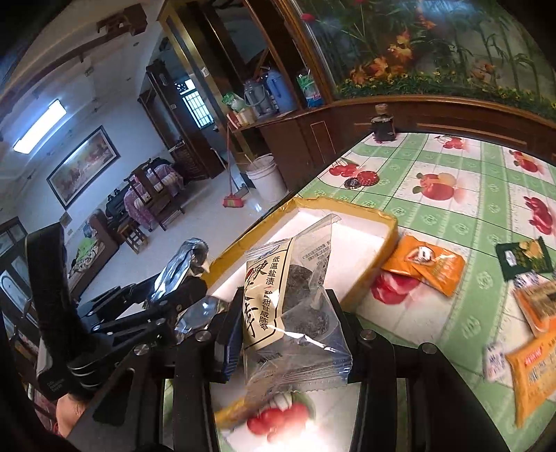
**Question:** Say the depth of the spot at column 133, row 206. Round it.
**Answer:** Approximately 2.6 meters.

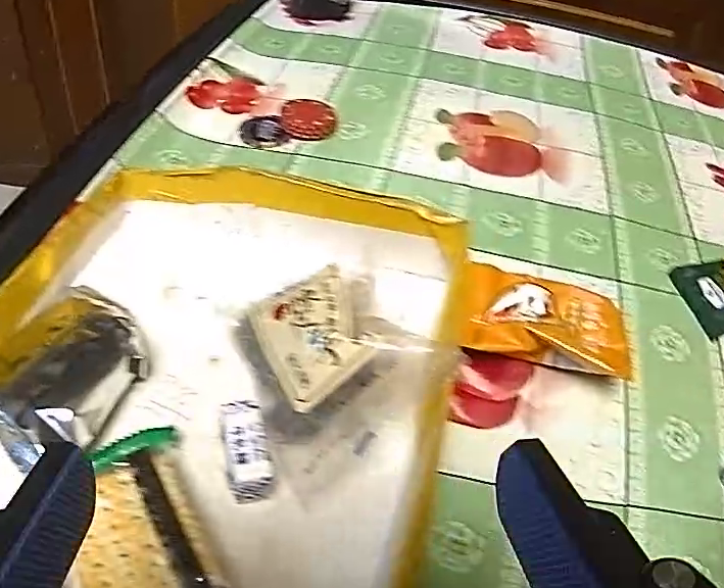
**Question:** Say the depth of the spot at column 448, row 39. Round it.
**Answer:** Approximately 0.5 meters.

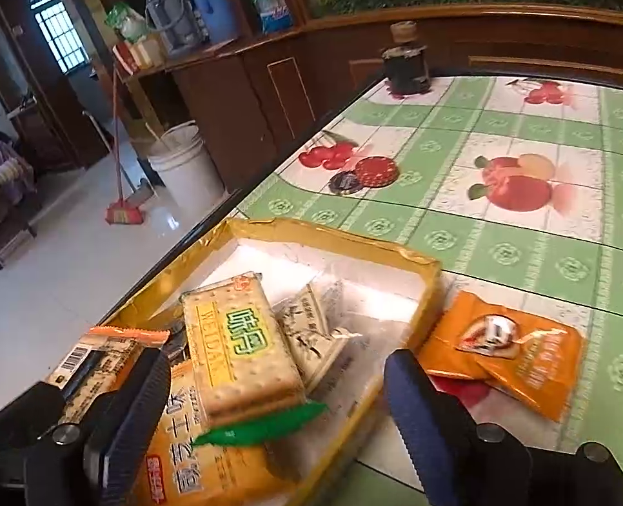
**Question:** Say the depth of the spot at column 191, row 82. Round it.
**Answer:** Approximately 1.5 meters.

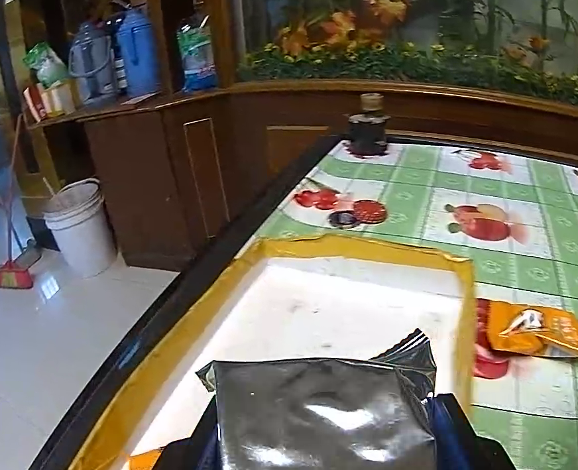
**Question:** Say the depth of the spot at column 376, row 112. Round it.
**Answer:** Approximately 0.6 meters.

